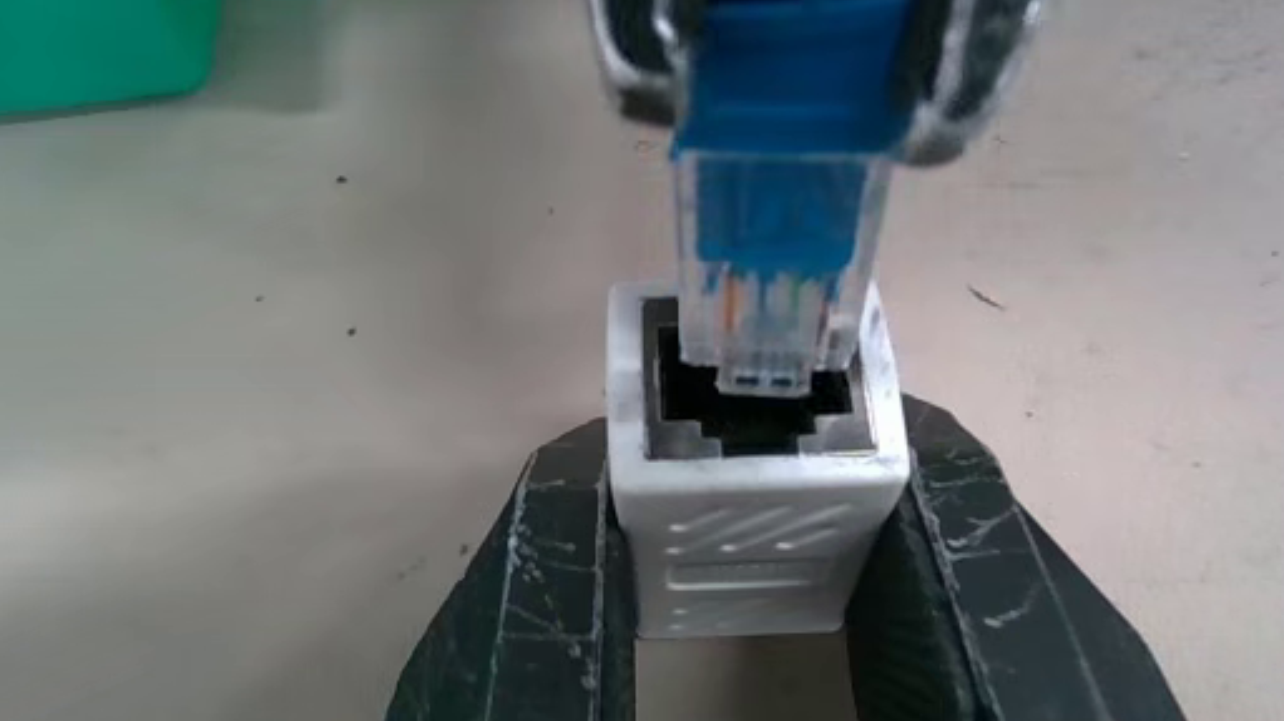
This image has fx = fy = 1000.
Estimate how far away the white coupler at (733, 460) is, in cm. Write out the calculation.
Real size ≈ 2.2 cm
Endpoints: (606, 460), (908, 460)
Size in the image = 908 - 606 = 302 px
Depth = focal length · real size / size in the image = 1000 · 2.2 / 302 = 7.3 cm
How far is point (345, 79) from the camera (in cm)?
12.7
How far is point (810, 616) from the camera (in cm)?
8.7
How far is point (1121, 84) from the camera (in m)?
0.118
